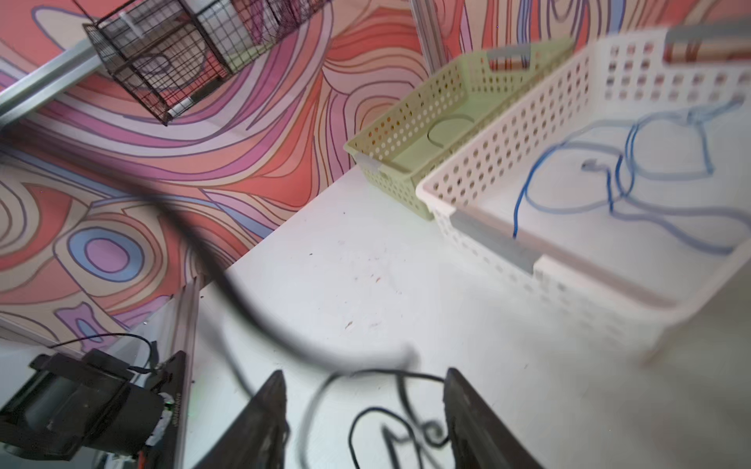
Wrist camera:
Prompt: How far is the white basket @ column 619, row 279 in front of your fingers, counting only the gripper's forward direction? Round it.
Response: 11 centimeters

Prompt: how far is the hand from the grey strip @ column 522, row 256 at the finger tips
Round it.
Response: 14 centimeters

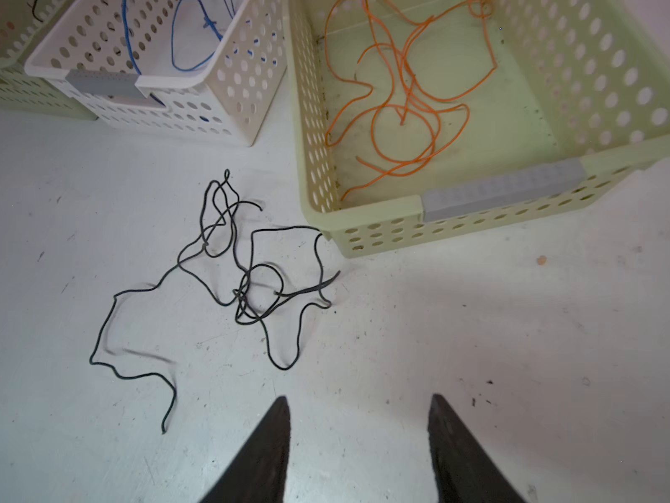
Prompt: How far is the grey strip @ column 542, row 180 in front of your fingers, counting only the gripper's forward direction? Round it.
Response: 8 centimeters

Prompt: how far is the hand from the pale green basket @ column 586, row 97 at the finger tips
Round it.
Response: 25 centimeters

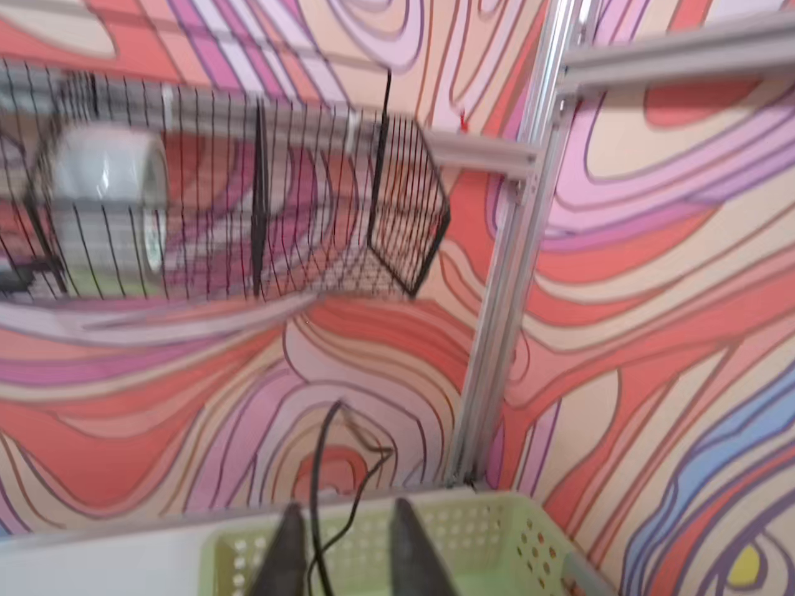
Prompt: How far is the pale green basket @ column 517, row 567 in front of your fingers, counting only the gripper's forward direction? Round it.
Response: 17 centimeters

